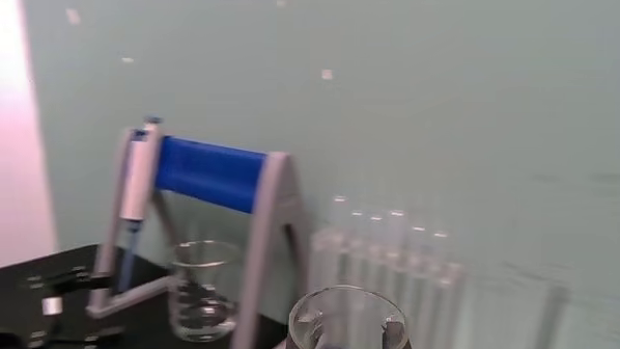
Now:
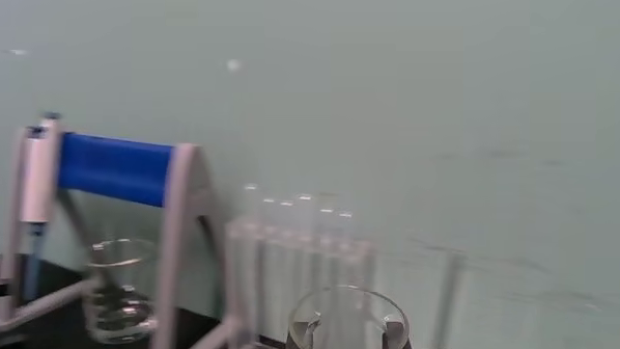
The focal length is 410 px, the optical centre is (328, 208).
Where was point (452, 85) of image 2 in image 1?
[569, 100]
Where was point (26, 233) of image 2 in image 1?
[124, 229]
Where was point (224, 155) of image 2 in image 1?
[311, 164]
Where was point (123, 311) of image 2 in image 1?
[203, 309]
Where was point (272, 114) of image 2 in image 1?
[364, 125]
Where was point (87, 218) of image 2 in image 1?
[176, 218]
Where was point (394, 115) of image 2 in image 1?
[498, 131]
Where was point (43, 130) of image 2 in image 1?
[145, 133]
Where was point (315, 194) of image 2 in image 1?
[406, 211]
